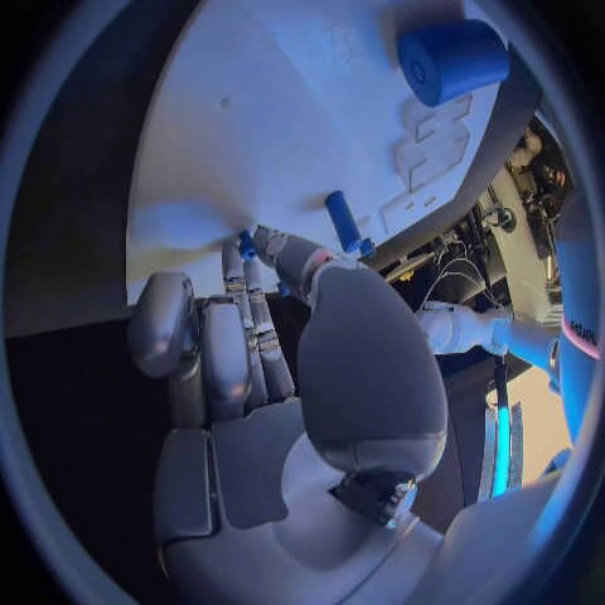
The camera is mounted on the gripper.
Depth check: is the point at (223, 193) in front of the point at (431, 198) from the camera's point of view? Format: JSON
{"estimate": true}
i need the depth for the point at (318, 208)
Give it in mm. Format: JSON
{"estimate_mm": 147}
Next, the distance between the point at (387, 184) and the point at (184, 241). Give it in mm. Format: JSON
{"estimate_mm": 194}
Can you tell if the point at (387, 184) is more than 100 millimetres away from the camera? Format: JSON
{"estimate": true}
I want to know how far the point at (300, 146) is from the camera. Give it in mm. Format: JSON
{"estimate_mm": 84}
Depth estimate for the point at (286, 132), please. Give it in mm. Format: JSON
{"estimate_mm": 73}
